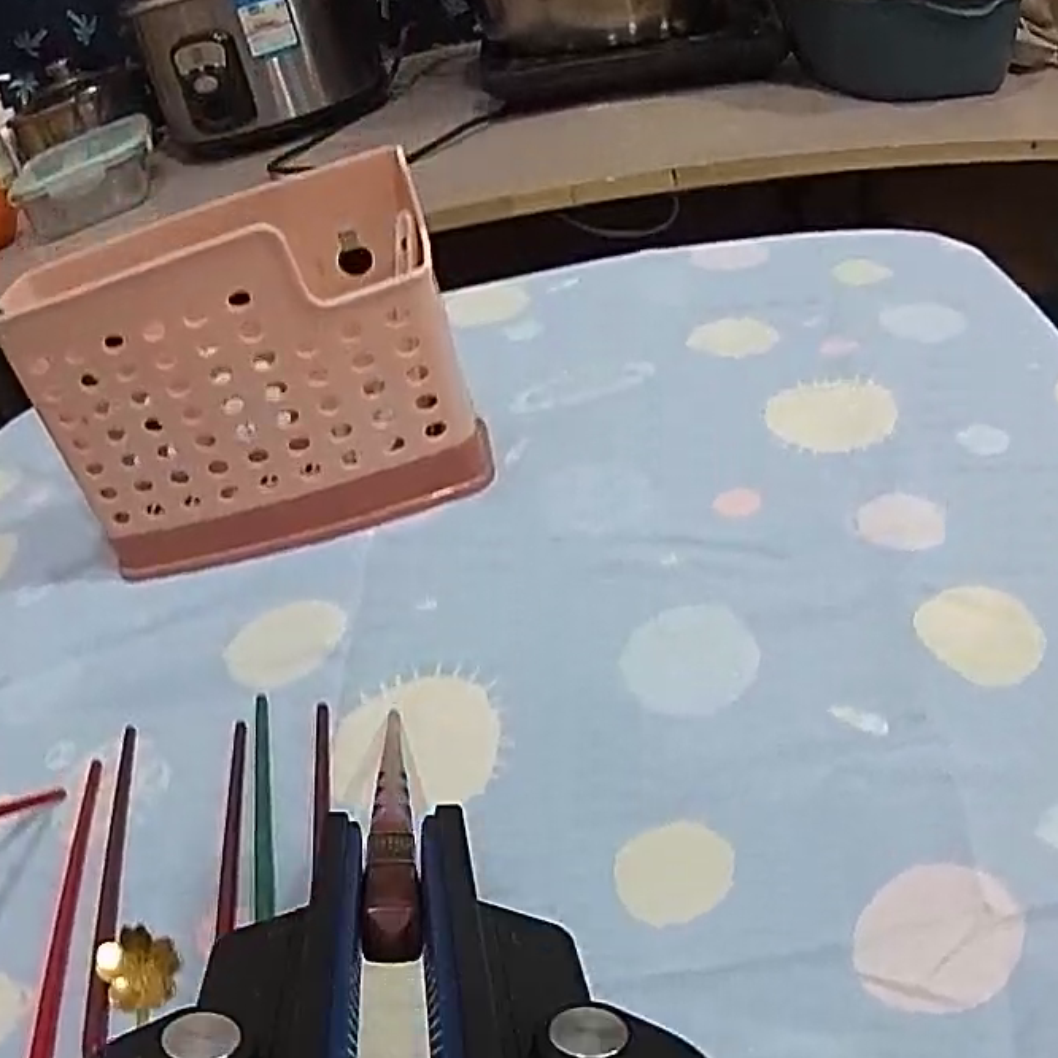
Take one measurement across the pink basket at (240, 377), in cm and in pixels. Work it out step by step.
Real span ≈ 15.9 cm
Edges: (189, 210), (294, 544)
Span in pixels = √((294 − 189)² + (544 − 210)²) = 350 px
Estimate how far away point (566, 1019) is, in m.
0.08
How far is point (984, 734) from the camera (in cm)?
26.1
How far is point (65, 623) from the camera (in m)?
0.45
